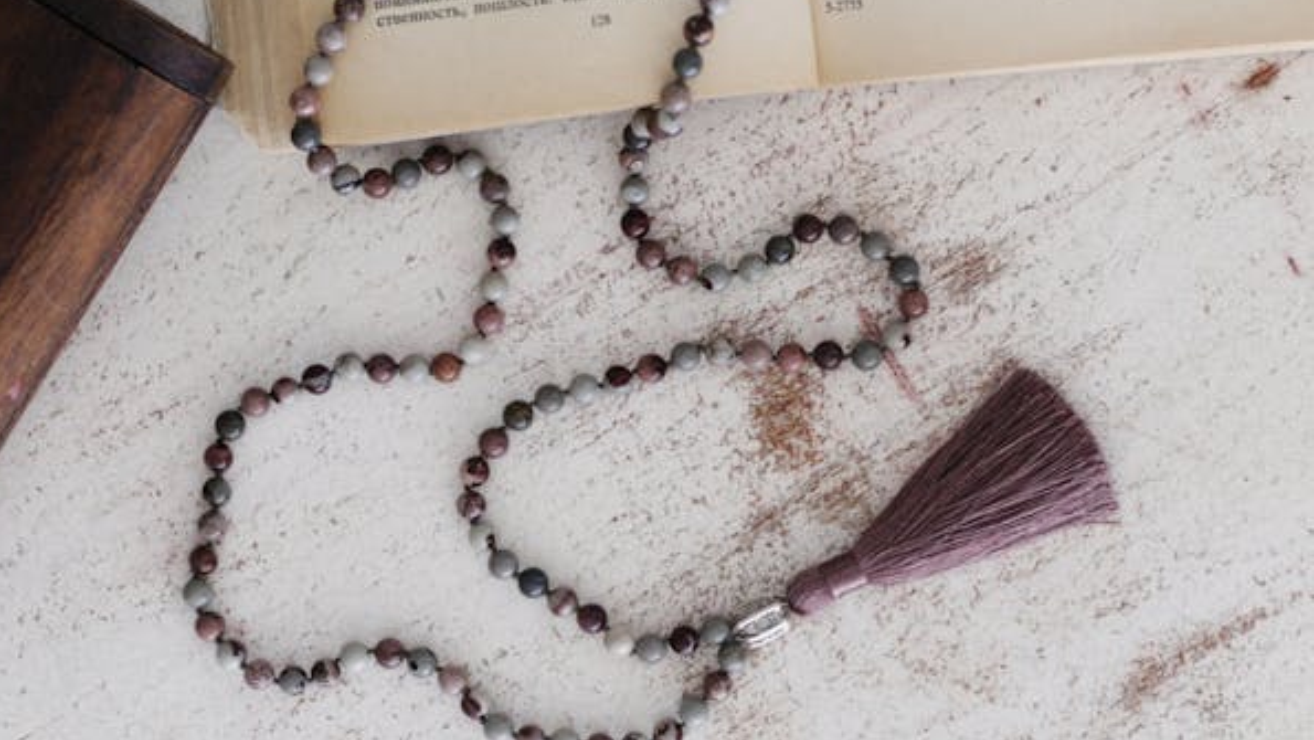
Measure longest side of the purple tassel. 7.8 cm
